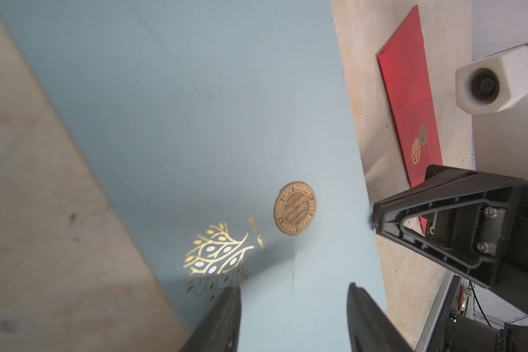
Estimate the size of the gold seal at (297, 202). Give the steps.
Real span ≈ 2.5 cm
Edges: (281, 231), (308, 185)
Span in the image = √((308 - 281)² + (231 - 185)²) = 53 px
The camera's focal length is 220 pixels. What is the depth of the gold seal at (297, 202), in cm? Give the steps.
Depth = focal length · real span / span in the image = 220 · 2.5 / 53 = 10.4 cm
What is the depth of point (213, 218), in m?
0.085
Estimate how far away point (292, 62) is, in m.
0.104
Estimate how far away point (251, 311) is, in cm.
10.3
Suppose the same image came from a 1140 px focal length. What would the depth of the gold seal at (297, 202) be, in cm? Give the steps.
Depth = focal length · real span / span in the image = 1140 · 2.5 / 53 = 53.8 cm
